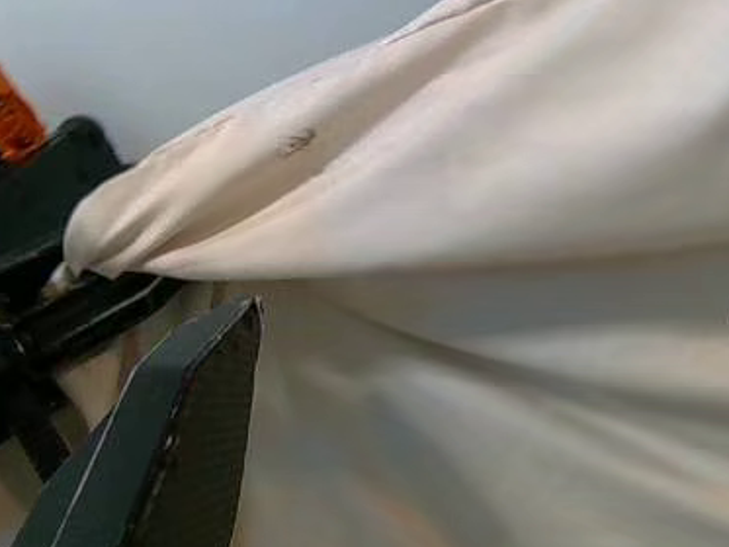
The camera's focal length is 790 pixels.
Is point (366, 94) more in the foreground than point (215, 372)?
Nope
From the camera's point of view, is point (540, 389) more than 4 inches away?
Yep
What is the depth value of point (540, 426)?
Around 7.2 inches
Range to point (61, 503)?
Around 3.0 inches
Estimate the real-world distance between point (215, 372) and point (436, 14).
Around 3.4 inches
